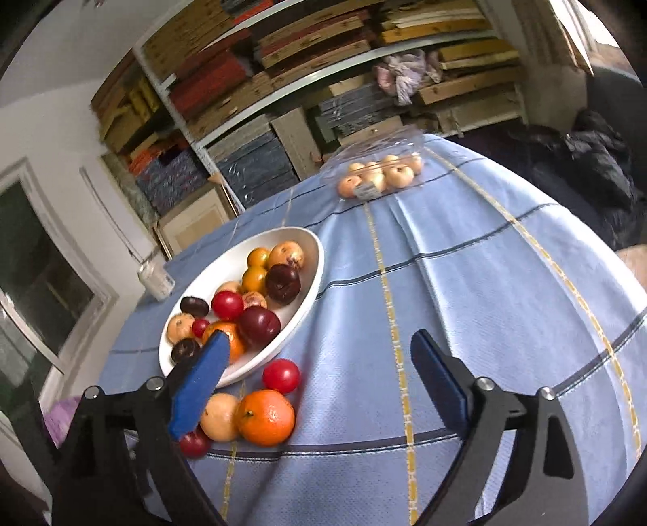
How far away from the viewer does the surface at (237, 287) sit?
31.0cm, roughly.
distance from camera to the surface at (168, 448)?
I'd say 4.2cm.
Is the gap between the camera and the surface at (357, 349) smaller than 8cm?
No.
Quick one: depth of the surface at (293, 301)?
The camera is 27.1cm from the surface at (293, 301).
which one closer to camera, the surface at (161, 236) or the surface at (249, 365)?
The nearer one is the surface at (249, 365).
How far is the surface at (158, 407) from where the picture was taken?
5.7cm.
